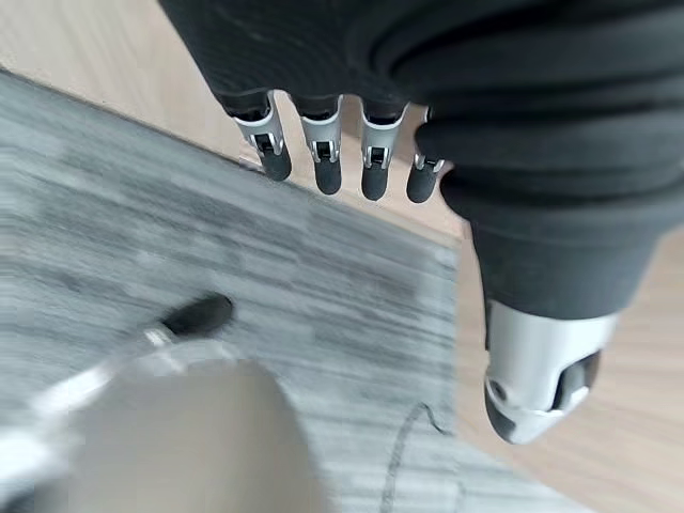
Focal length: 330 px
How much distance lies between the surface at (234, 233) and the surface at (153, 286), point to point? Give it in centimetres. They're about 15.8 cm apart.
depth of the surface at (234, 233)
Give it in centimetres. The camera is 60.4 cm from the surface at (234, 233).
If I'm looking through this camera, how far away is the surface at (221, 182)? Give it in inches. 23.8 in.
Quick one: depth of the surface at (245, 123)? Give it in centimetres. 13.5 cm, roughly.
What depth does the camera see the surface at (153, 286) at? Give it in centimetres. About 54.3 cm.
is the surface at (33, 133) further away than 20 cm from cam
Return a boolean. true
